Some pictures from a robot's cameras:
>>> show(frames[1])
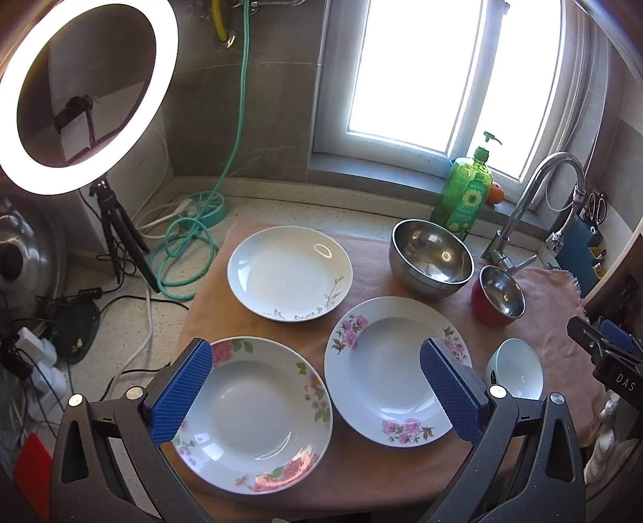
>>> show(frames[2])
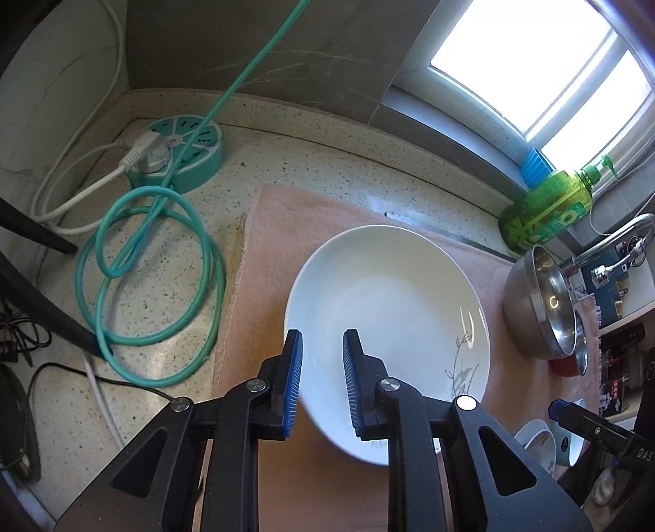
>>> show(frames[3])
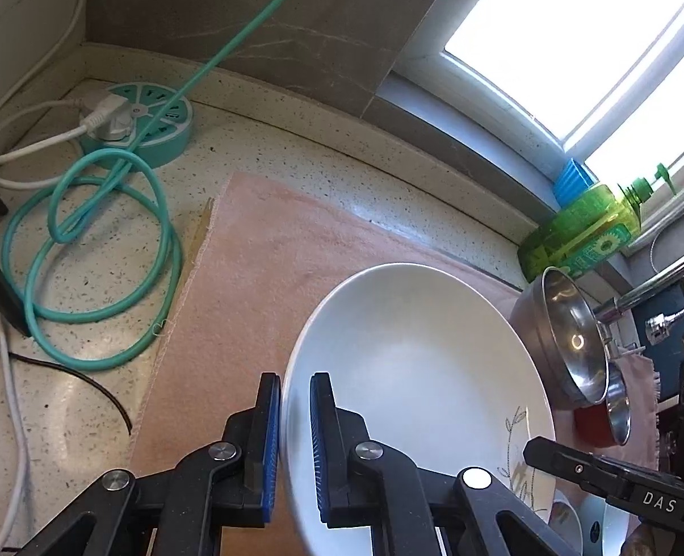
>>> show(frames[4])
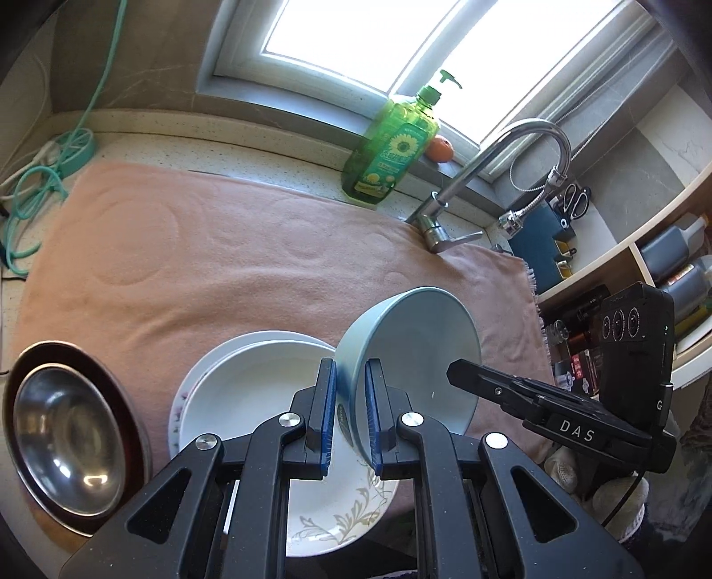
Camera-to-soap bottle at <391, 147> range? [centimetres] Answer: 38.3 cm
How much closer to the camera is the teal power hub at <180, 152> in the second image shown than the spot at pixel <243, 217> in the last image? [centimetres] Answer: 12.5 cm
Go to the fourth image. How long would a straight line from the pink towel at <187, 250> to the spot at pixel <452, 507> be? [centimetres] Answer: 30.6 cm
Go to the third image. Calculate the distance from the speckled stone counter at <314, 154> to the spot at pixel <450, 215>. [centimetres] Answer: 20.0 cm
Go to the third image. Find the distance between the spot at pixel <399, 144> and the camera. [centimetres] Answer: 39.4 cm
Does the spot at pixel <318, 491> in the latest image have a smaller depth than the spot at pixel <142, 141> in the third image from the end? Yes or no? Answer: No
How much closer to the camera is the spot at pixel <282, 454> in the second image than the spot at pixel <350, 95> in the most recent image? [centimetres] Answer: 33.6 cm
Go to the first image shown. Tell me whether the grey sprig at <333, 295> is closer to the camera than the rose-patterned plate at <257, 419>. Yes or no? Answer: No
